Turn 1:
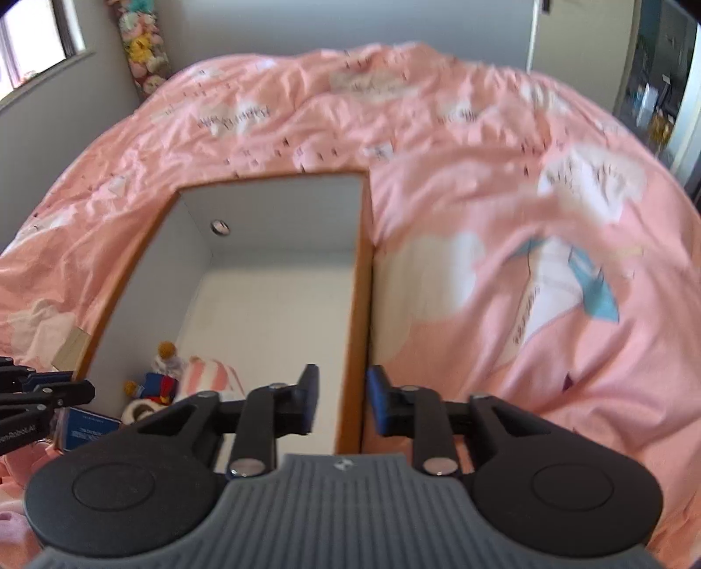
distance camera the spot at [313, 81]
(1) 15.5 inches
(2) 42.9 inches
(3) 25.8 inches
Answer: (3) 25.8 inches
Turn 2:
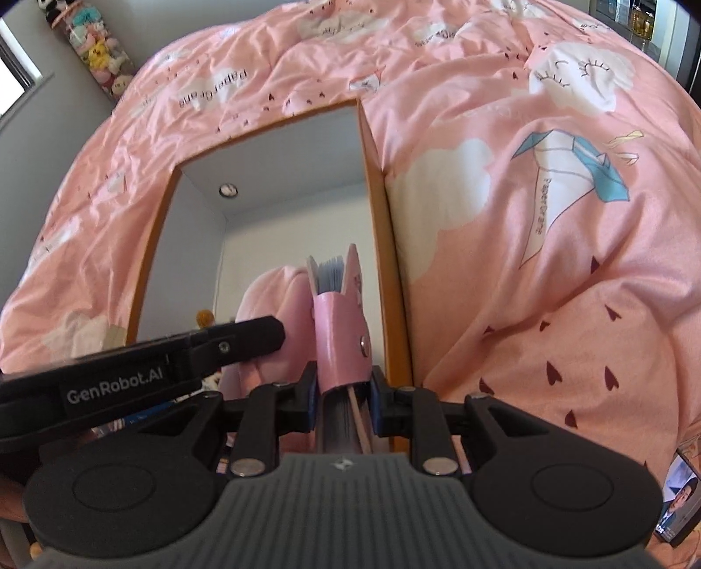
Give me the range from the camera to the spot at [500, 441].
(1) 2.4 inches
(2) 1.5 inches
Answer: (1) 2.4 inches
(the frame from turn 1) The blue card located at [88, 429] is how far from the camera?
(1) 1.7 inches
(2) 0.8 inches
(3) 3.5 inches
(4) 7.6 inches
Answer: (4) 7.6 inches
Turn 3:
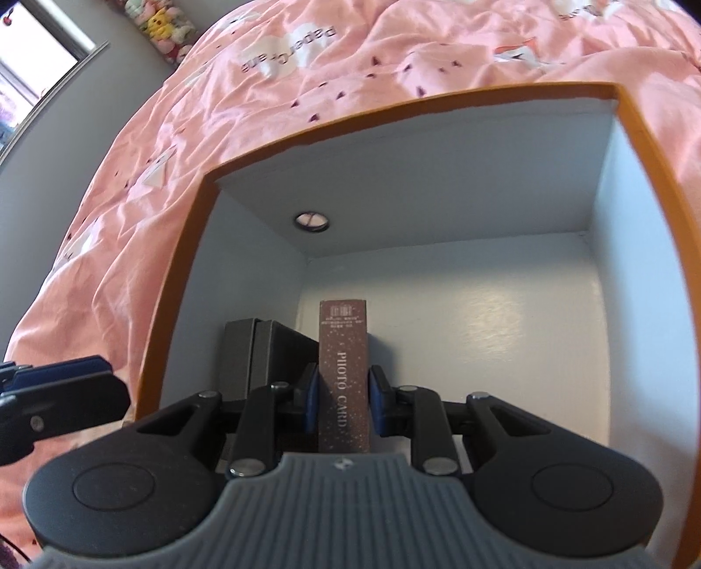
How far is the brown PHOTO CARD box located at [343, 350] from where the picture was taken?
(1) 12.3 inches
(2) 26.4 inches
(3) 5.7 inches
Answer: (3) 5.7 inches
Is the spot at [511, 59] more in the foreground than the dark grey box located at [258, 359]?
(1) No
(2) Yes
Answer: (1) No
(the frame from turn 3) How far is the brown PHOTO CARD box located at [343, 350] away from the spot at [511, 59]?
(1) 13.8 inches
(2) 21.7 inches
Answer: (1) 13.8 inches
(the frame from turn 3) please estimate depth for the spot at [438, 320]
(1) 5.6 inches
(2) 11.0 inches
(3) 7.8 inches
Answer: (3) 7.8 inches
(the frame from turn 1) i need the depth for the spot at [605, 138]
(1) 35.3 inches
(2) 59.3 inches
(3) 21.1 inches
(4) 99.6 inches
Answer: (3) 21.1 inches
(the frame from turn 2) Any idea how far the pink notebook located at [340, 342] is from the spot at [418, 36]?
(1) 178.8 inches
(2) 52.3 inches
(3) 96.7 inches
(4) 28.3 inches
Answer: (4) 28.3 inches
